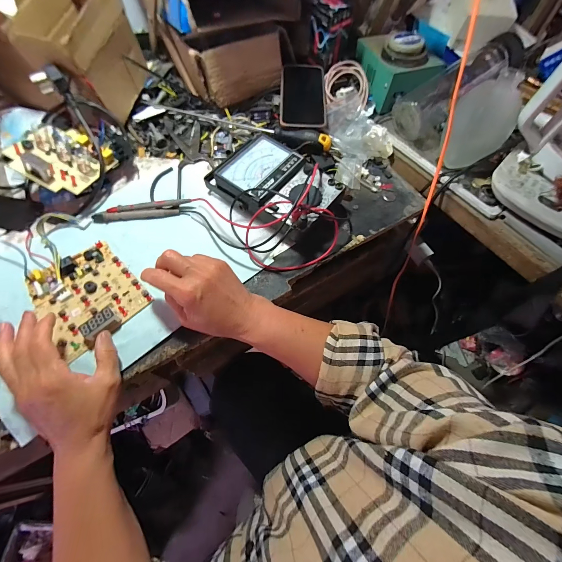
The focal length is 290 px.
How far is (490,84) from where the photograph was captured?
1.308 ft

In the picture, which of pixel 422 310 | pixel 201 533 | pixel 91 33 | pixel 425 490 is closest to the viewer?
pixel 425 490

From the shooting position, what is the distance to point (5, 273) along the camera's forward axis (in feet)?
1.282

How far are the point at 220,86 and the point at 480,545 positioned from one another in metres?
0.632

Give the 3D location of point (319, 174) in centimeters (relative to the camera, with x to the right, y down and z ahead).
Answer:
(5.7, -15.8, 42.9)

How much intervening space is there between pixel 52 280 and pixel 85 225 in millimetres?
99

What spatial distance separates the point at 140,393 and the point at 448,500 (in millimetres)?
461

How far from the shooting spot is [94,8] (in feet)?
1.340

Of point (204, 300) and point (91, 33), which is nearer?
point (204, 300)

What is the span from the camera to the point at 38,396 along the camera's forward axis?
28.1 centimetres

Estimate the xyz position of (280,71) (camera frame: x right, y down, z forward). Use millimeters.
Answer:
(0, -381, 527)

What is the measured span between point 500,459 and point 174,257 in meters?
0.316

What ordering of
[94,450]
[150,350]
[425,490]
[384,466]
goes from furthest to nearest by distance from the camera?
[150,350], [94,450], [384,466], [425,490]

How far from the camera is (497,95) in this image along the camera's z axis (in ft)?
1.307

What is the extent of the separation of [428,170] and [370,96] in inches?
7.72

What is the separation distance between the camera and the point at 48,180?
0.407 metres

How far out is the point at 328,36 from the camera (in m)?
0.485

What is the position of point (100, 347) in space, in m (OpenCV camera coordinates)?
(-0.201, 0.074, 0.322)

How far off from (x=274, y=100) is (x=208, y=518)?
1.186 metres

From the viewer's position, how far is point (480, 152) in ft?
1.452

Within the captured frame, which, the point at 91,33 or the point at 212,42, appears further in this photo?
the point at 212,42

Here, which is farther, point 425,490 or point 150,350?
point 150,350

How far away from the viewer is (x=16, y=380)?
28.8cm
